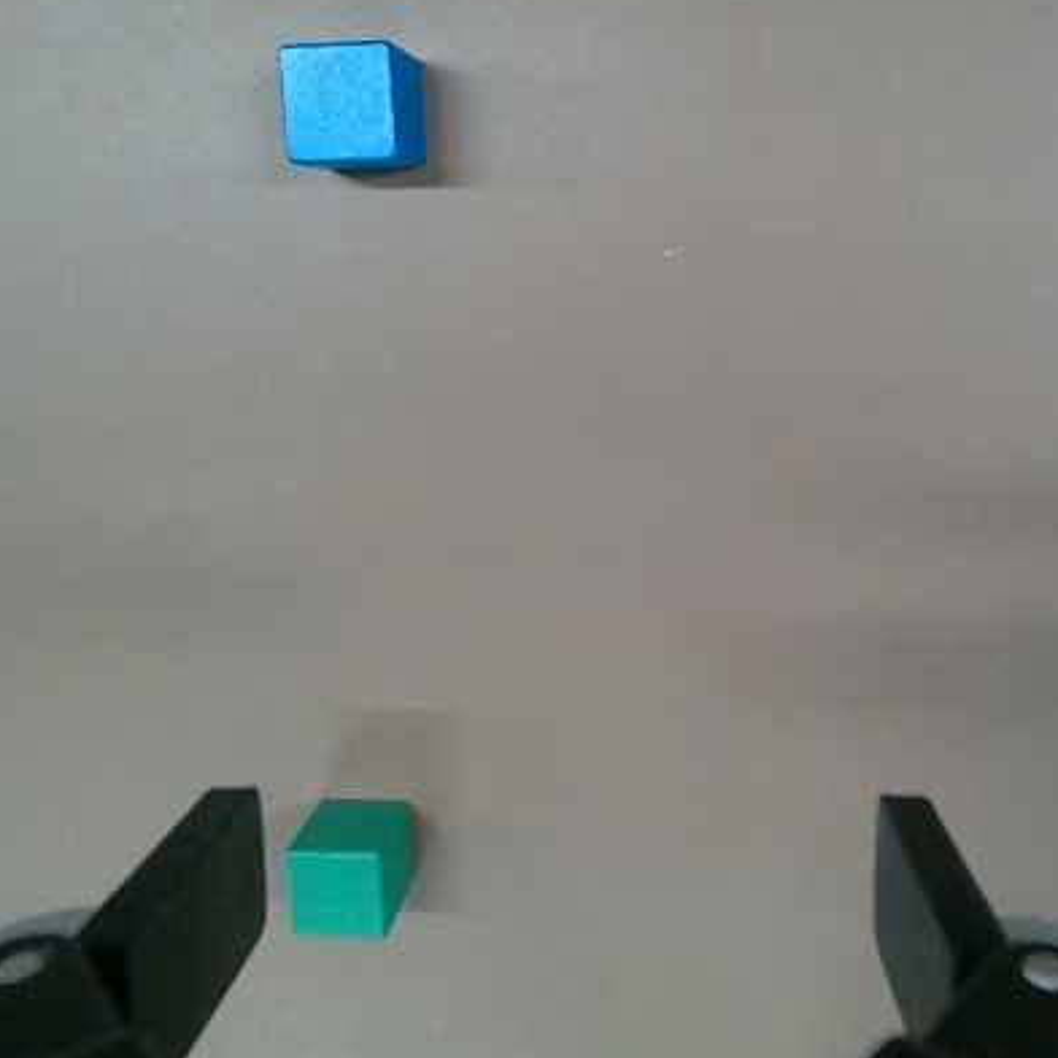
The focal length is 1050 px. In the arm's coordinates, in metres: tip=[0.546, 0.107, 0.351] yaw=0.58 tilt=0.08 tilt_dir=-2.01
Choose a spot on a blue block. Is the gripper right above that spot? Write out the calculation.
Blue block: pixel (352, 93)
Where the gripper would land: (671, 447)
Error right in the image ≈ -0.132 m
Error up in the image ≈ 0.163 m
Image right, in the arm's axes = (cos(yaw), sin(yaw)) = (cos(0.58), sin(0.58)) = (0.836, 0.548)
Image up, in the arm's axes = (-sin(yaw), cos(yaw)) = (-0.548, 0.836)
Move = error right · image right + error up · image up = -0.132 · (0.836, 0.548) + 0.163 · (-0.548, 0.836) = (-0.200, 0.064) m
New position = tip + move = (0.546, 0.107) + (-0.200, 0.064) = (0.346, 0.171) m
Distance to move = √((-0.200)² + 0.064²) = 0.210 m
Lined up (within 0.02 m)? 0.210 ≥ 0.02, so no
